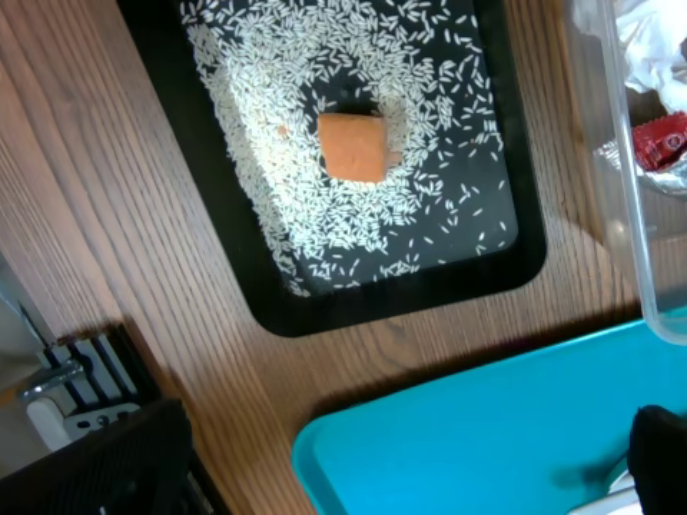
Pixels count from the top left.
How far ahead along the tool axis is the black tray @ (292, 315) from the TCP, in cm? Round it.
19 centimetres
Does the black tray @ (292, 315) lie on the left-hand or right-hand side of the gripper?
Left
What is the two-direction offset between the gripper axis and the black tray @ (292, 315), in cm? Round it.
Left by 8 centimetres and down by 10 centimetres
